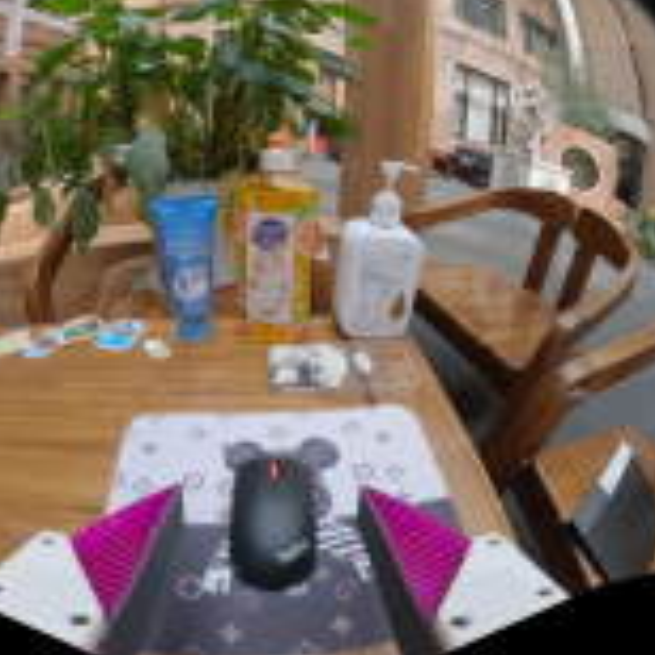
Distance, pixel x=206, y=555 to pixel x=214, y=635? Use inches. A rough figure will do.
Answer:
Measured in 3D, the distance from pixel x=206, y=555 to pixel x=214, y=635 is 2 inches.
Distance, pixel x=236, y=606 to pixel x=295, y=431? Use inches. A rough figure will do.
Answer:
Measured in 3D, the distance from pixel x=236, y=606 to pixel x=295, y=431 is 6 inches.
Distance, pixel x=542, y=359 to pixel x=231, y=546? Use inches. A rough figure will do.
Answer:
Measured in 3D, the distance from pixel x=542, y=359 to pixel x=231, y=546 is 26 inches.
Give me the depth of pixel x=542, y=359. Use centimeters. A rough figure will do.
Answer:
Along the camera's viewing axis, pixel x=542, y=359 is 63 centimeters out.
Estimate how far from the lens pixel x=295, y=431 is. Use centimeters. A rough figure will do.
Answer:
From the lens, pixel x=295, y=431 is about 30 centimeters away.
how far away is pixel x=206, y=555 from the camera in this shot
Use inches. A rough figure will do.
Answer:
Pixel x=206, y=555 sits 8 inches from the camera.
